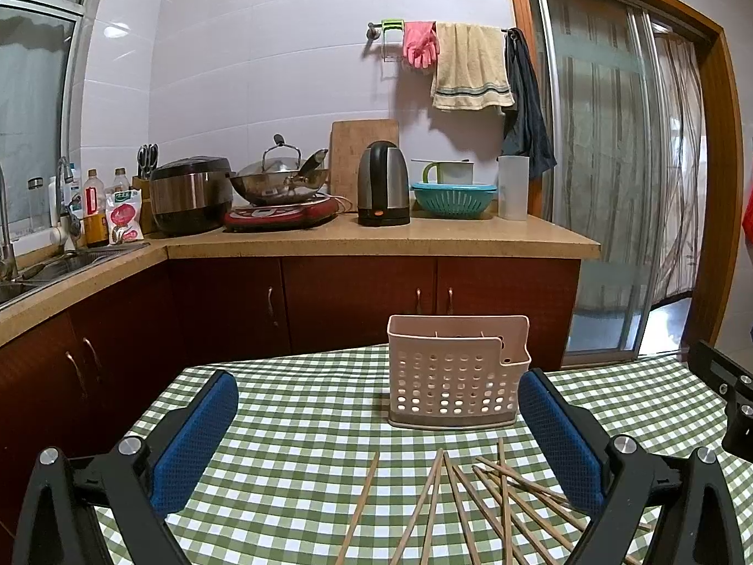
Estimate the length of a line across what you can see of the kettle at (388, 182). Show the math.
Physical span: about 14.0 cm
Endpoints: (358, 183), (408, 182)
Apparent span = sqrt((408 - 358)^2 + (183 - 182)^2) = 50 px
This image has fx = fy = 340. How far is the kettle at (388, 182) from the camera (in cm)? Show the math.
Depth = focal length * physical span / apparent span = 340 * 14.0 / 50 = 95.2 cm
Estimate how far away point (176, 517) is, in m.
0.260
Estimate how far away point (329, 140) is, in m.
1.241
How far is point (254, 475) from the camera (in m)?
0.346
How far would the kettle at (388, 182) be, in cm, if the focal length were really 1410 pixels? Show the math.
Depth = focal length * physical span / apparent span = 1410 * 14.0 / 50 = 394.8 cm
